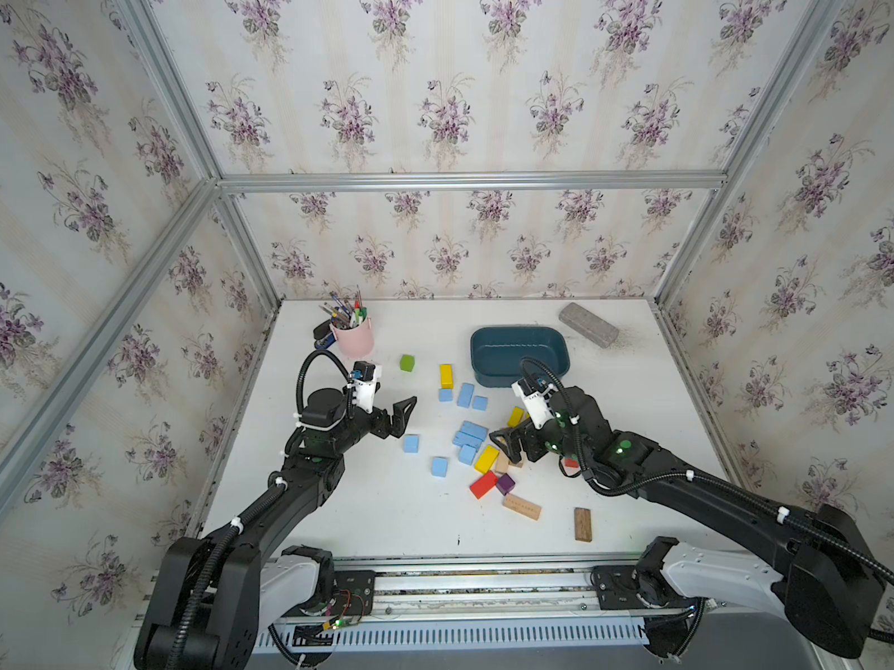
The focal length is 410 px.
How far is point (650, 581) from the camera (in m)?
0.654
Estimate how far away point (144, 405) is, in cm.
76.1
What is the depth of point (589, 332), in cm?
112.1
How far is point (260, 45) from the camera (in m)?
0.773
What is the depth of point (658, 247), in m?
1.142
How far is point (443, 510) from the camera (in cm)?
85.4
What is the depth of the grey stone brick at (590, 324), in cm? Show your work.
Real span ≈ 16.5 cm
Edges: (563, 309), (616, 340)
Apparent span = √((616 − 563)² + (340 − 309)²) = 61 px
Distance from the camera = focal length × real span ÷ apparent span = 410 × 16.5 ÷ 61 = 110.9 cm
